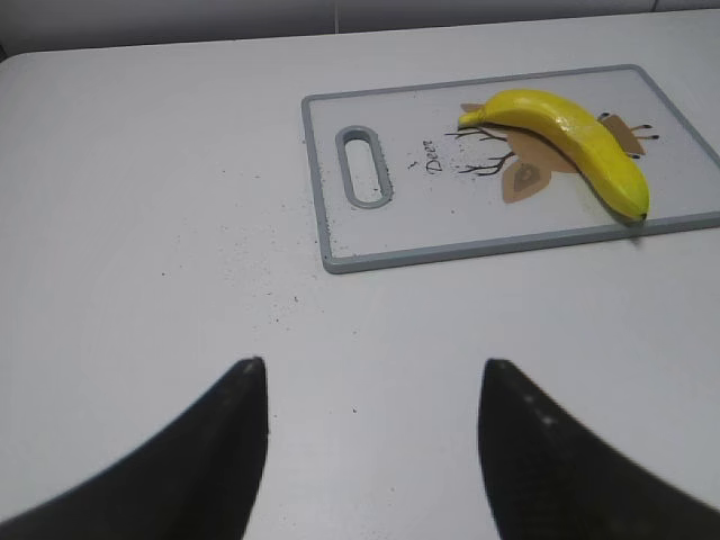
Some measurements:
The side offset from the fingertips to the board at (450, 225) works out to 67 mm right.
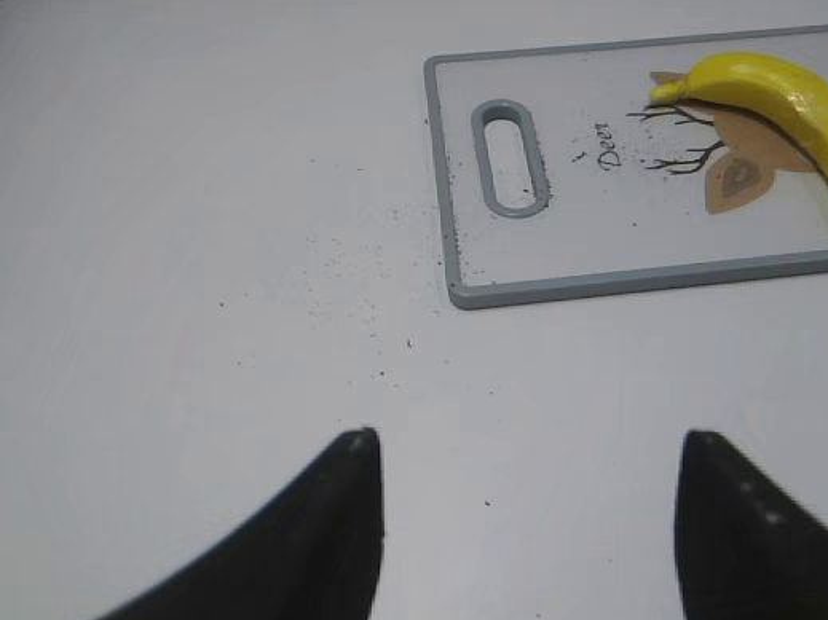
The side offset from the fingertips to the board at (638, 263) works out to 66 mm right.
